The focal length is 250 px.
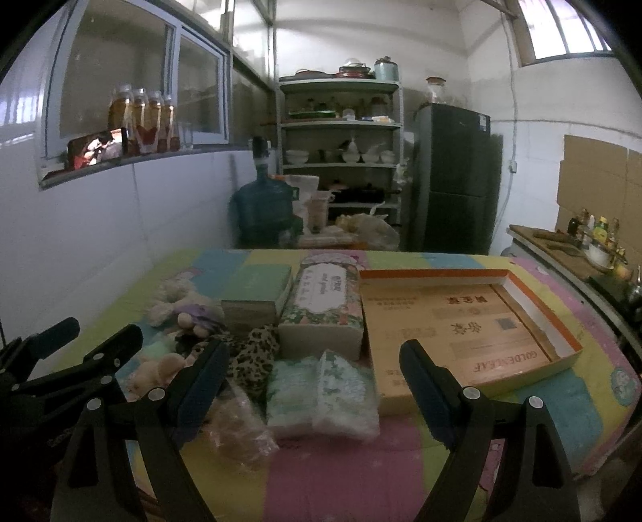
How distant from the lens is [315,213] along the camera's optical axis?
1473 millimetres

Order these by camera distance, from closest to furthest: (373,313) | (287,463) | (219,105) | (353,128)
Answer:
1. (287,463)
2. (373,313)
3. (219,105)
4. (353,128)

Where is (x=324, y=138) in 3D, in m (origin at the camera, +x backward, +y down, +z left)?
(-1.919, -1.178, -0.070)

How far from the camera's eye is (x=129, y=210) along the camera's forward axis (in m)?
0.418

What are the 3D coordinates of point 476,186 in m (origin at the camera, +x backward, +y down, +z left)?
(-1.607, -0.711, -1.301)

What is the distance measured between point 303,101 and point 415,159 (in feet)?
3.698

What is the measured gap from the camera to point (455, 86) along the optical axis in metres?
1.618

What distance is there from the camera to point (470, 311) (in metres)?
0.310

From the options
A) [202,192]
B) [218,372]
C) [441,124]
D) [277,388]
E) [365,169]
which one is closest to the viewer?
[218,372]

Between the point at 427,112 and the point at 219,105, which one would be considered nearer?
the point at 219,105

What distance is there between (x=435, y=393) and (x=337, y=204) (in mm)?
1978

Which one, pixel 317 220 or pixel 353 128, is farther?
pixel 353 128

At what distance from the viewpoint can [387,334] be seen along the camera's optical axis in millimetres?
288

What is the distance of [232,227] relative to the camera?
1.032 metres

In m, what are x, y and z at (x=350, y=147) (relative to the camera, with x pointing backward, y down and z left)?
(-1.770, -1.004, -0.277)

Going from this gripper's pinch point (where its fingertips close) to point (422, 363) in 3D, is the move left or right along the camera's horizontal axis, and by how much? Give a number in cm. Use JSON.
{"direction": "right", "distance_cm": 4.1}

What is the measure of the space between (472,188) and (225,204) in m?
1.816

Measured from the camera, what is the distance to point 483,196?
164.3cm

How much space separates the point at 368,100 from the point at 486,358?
2.297m

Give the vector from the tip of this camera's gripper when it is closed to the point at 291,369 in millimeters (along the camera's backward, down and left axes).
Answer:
(-85, 50, 23)

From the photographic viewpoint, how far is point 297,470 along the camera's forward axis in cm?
14.9

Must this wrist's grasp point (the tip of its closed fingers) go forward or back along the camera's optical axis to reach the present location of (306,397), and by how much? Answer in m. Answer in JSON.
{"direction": "forward", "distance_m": 0.058}

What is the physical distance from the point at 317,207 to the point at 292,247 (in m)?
0.458

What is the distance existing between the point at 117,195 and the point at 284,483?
55.8 cm

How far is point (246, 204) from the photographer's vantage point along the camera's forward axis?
1011mm

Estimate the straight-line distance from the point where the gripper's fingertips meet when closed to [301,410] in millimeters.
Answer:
88

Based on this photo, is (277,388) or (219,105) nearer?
(277,388)
